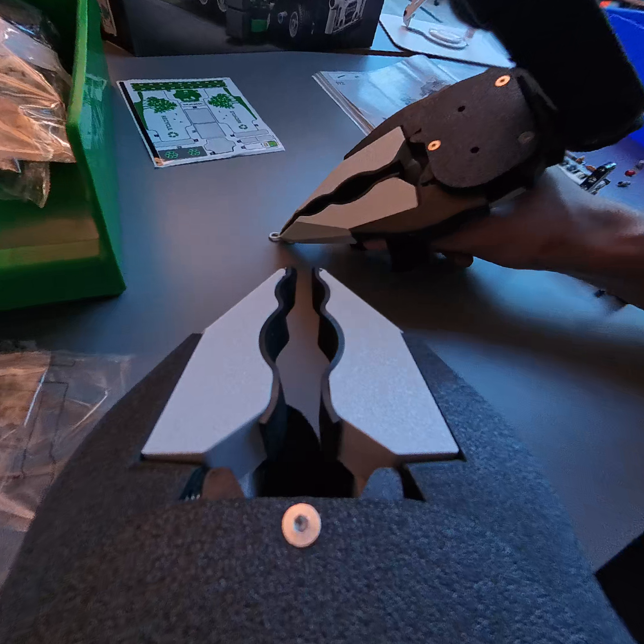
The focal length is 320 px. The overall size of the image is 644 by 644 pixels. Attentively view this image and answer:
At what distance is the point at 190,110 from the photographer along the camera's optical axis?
29.5 cm

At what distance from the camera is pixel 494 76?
16.1 cm

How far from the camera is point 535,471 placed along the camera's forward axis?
65mm

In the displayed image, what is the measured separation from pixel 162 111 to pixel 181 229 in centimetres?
15.9

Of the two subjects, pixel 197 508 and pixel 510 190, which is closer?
pixel 197 508

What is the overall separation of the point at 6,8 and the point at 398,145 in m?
0.294

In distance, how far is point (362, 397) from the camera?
0.255ft

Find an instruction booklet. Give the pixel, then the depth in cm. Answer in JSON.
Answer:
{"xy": [378, 93], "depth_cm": 39.1}

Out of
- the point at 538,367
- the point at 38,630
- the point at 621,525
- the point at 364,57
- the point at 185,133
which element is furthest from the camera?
the point at 364,57

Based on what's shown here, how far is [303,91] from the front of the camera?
36.2cm

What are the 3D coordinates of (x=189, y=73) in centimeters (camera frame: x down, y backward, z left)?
(-27.9, -33.0, 15.0)

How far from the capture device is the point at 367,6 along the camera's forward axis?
42.5 centimetres

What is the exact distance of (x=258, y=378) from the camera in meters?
0.081

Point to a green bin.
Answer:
(93,141)

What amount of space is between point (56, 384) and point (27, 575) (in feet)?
0.417

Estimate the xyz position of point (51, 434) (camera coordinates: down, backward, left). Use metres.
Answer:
(0.051, -0.140, 0.124)

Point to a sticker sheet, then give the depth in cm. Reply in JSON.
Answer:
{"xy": [199, 121], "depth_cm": 28.9}

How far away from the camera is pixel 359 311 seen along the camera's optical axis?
107 mm

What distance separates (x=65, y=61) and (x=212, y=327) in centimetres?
34.4

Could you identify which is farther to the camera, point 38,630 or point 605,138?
point 605,138
